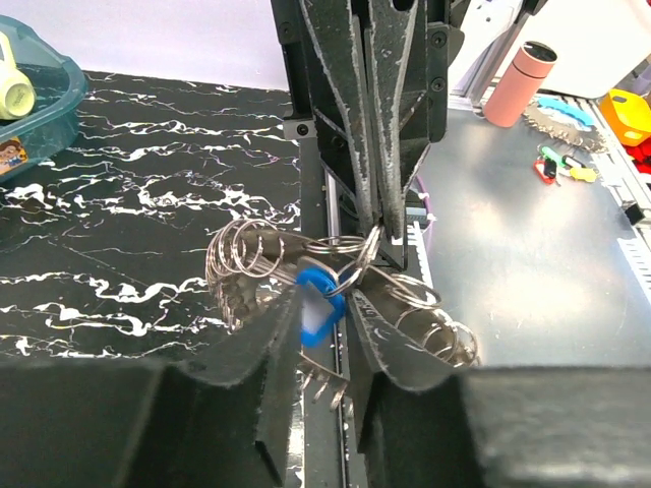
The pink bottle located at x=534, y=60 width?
0.062 m

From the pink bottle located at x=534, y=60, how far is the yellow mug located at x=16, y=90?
0.758 m

